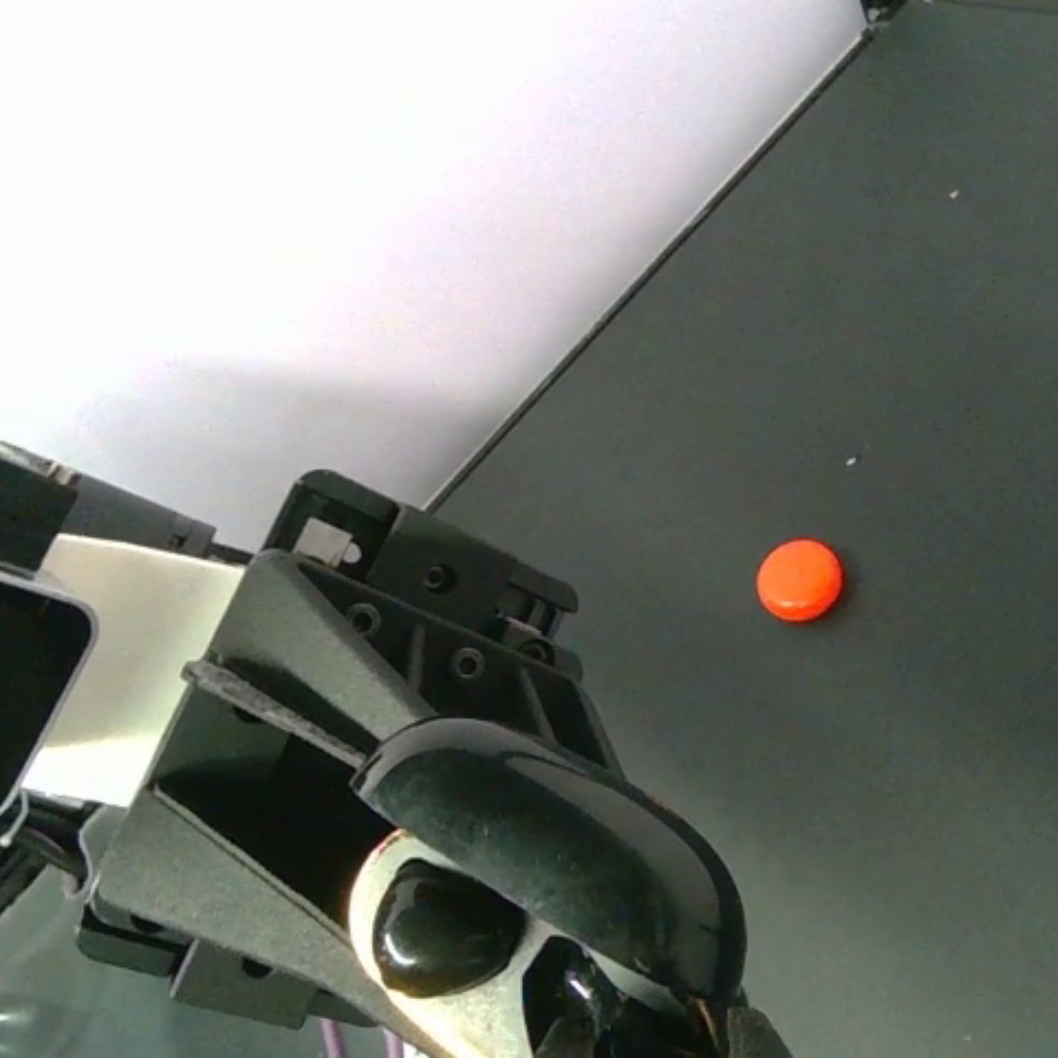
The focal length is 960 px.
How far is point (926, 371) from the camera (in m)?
0.602
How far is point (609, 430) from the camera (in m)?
0.716
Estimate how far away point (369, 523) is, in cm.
18.6
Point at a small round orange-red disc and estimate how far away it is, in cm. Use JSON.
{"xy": [801, 574], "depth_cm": 54.8}
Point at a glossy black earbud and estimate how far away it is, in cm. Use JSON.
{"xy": [450, 926], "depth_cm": 10.9}
